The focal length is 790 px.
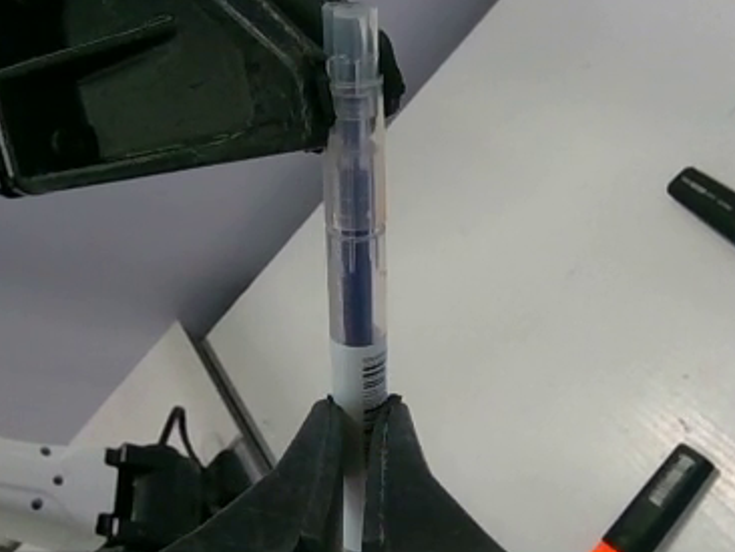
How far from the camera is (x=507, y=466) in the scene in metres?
0.518

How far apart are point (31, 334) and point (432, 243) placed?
40.7 cm

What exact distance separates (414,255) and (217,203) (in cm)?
23.4

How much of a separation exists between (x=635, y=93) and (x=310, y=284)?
0.327 metres

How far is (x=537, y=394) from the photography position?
1.738 feet

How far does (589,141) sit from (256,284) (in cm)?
35.5

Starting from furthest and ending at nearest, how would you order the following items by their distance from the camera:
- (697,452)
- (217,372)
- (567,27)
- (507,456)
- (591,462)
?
(217,372)
(567,27)
(507,456)
(591,462)
(697,452)

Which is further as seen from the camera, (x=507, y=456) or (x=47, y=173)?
(x=507, y=456)

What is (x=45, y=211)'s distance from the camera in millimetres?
726

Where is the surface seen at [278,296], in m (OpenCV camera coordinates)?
(-0.085, 0.020, 0.762)

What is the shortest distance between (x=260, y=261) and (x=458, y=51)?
0.297 m

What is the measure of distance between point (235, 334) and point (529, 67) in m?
0.369

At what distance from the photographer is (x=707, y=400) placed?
1.493 feet

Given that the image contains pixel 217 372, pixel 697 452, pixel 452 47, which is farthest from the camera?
pixel 452 47

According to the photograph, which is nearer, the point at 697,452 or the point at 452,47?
the point at 697,452

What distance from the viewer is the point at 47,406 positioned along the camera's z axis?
818 mm

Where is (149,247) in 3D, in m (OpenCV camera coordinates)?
(-0.214, -0.027, 0.786)

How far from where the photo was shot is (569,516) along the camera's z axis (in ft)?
1.554

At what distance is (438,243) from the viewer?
0.659 meters

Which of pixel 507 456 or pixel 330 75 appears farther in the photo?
pixel 507 456

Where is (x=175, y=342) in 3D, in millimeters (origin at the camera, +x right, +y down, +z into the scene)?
(-198, 69, 819)

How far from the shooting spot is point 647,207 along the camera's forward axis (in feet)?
1.799

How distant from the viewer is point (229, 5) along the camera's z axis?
12.5cm
